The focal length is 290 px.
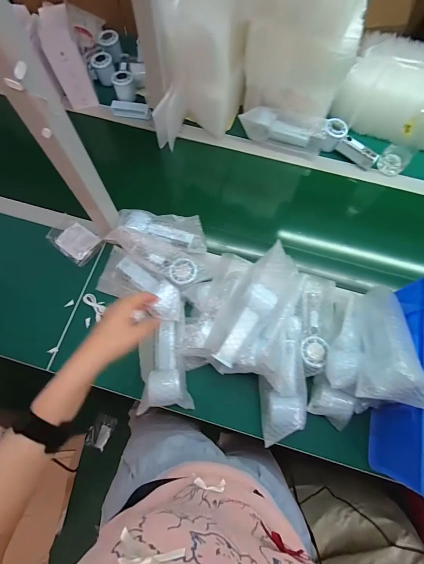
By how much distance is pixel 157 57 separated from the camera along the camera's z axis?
1.939ft

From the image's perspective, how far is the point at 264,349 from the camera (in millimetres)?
484

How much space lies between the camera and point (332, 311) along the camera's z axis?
1.954 ft

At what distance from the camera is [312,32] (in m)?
0.551

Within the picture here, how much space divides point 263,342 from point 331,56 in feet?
1.868

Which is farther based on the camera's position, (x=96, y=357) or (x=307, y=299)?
(x=307, y=299)

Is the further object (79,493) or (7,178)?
(7,178)

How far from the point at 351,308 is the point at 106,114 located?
30.26 inches

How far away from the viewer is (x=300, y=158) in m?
0.769

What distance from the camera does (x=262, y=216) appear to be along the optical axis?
1069 millimetres

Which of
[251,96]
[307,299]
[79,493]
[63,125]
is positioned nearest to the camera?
[63,125]

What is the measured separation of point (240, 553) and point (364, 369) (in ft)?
1.094

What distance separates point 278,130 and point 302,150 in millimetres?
81

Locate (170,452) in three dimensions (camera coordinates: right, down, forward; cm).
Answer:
(-6.6, 27.0, 46.4)

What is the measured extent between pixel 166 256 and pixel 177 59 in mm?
412

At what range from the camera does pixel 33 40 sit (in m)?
0.650

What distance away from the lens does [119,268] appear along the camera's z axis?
2.033ft

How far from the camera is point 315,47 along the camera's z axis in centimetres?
57.2

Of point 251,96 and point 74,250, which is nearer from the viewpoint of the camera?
point 74,250

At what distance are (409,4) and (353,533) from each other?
5.720 ft

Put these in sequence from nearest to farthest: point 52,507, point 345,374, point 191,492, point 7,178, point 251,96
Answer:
point 191,492 → point 345,374 → point 251,96 → point 52,507 → point 7,178

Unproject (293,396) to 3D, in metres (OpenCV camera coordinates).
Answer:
(0.140, 0.196, 0.500)

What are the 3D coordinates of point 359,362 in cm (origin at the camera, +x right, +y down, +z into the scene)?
(23.8, 13.0, 47.1)
